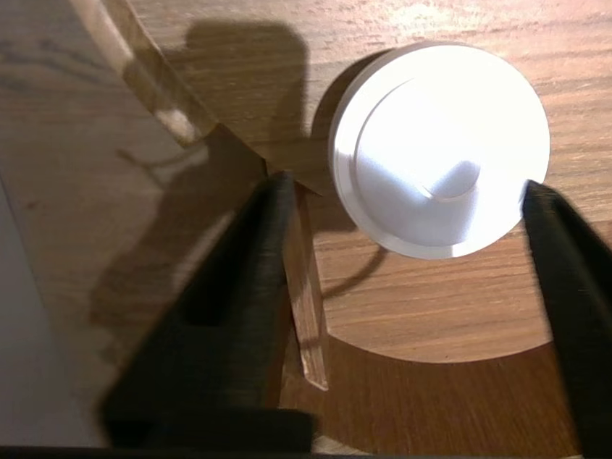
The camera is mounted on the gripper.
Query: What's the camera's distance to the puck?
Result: About 15.2 cm.
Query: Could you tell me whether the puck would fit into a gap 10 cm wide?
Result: Yes.
